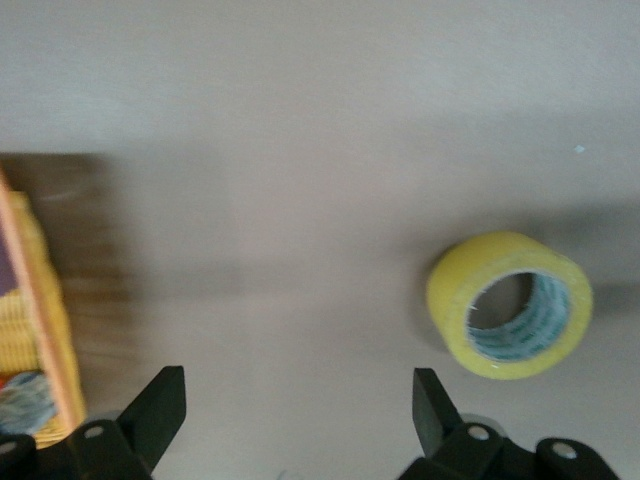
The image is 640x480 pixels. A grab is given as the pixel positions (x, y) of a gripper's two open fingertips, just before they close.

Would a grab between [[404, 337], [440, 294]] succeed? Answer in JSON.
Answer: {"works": false, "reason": "finger_hits_object"}

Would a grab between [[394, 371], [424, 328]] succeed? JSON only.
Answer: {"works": false, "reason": "finger_hits_object"}

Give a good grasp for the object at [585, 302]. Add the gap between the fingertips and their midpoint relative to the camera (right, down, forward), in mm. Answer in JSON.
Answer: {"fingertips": [[439, 351], [478, 317]], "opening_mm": 43, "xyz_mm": [112, 75, 320]}

